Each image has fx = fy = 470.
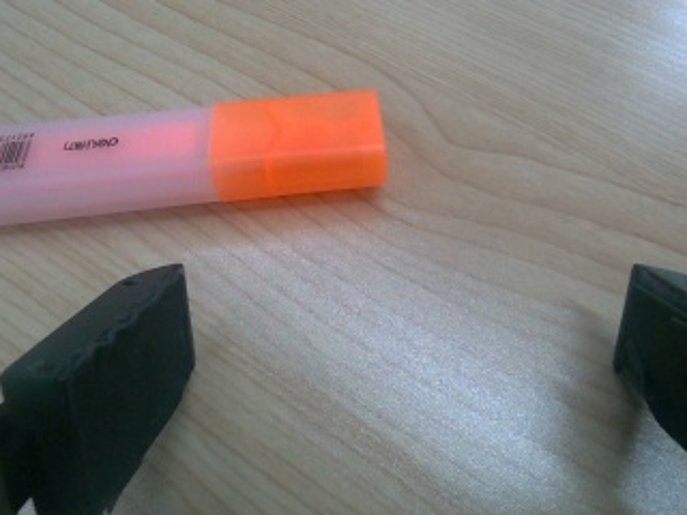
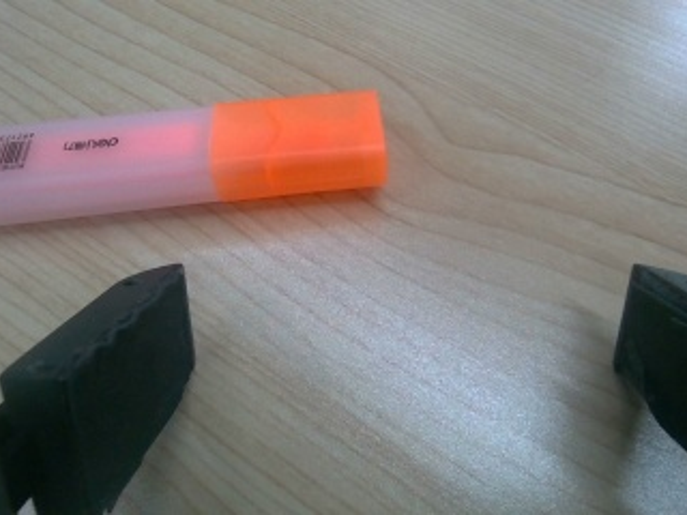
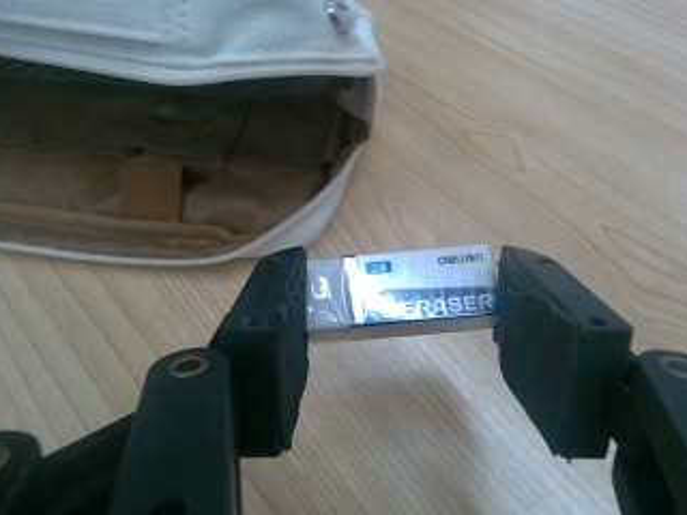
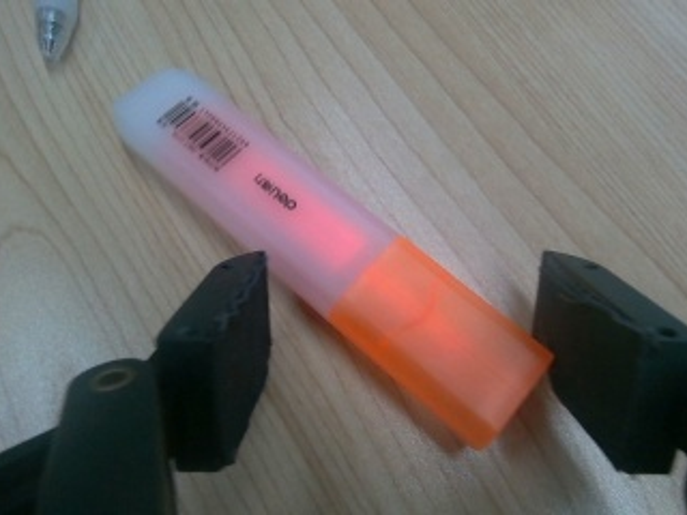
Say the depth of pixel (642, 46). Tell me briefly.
About 13.7cm from the camera.
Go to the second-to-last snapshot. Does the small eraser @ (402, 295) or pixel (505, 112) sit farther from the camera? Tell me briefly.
Pixel (505, 112) sits farther back.
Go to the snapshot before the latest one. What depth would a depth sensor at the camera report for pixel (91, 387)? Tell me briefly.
Somewhere near 16.0cm.
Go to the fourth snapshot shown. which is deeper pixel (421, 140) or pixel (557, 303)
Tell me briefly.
Looks like pixel (421, 140).
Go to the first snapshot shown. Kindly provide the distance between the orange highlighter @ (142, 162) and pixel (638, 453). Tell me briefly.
Just about 12.0cm.
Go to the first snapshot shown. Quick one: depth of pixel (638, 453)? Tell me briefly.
Somewhere near 8.9cm.
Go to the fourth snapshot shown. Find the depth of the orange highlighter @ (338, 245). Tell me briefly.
10.0cm, roughly.
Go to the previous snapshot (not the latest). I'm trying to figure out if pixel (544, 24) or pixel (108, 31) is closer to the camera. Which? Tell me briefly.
Pixel (108, 31), it seems.
